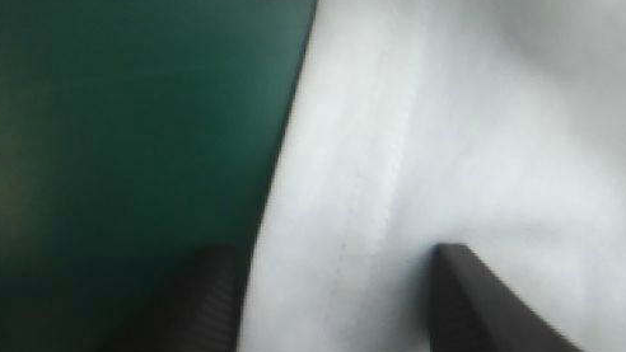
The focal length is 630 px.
How far above or below the gripper's pointing line does the T-shirt at pixel (350, 233) sit in the in-hand camera (centimeters)?
Nudge it 1.2 cm up.

How far to the left or right of where the gripper is pointing is the T-shirt at pixel (350, 233) (centimeters)?
0.2 cm to the right.

